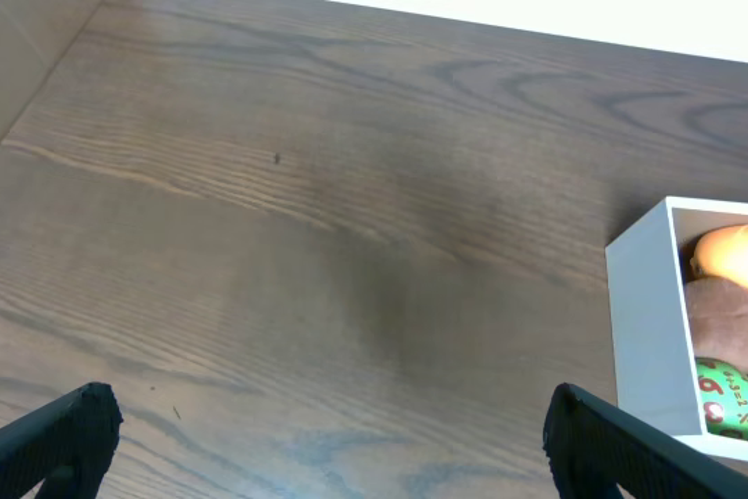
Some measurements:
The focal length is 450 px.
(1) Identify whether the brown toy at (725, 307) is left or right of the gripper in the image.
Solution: Right.
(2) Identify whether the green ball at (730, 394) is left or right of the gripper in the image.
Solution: Right.
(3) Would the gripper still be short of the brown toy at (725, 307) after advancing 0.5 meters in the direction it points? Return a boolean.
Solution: False
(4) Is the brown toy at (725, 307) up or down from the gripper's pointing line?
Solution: Down.
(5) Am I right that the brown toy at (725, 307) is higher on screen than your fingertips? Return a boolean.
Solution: True.
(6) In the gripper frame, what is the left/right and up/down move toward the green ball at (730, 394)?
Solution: Right 11.5 inches, then down 6.3 inches.
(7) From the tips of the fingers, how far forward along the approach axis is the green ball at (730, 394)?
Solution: 6.7 inches.
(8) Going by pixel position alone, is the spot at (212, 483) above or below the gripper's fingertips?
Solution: Below.
